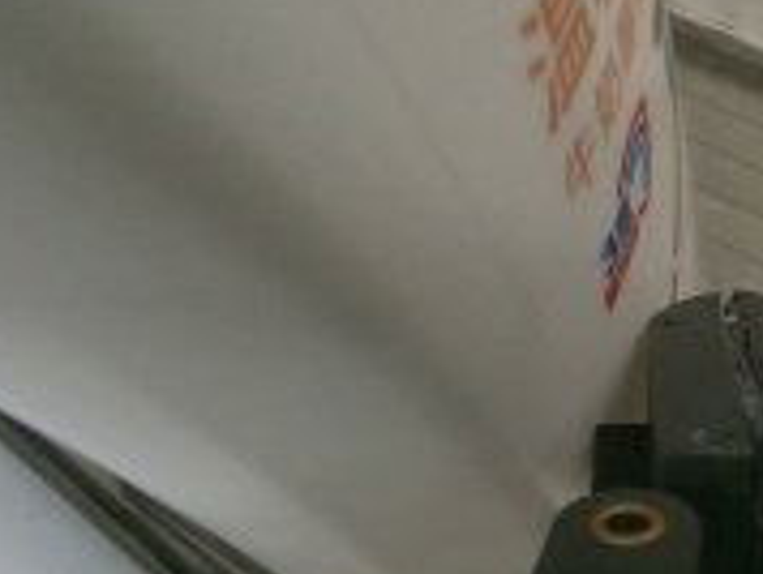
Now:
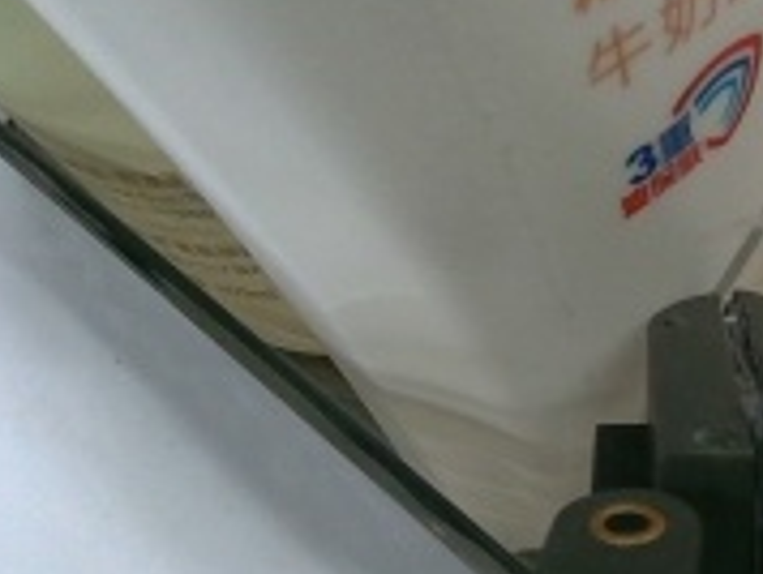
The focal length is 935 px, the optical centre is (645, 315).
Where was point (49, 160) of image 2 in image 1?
moved
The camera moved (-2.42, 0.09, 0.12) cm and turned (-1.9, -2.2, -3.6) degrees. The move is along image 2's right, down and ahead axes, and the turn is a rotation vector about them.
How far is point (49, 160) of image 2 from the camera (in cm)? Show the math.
In image 1: it moved, so can't triangulate
Depth ≈ 11.9 cm
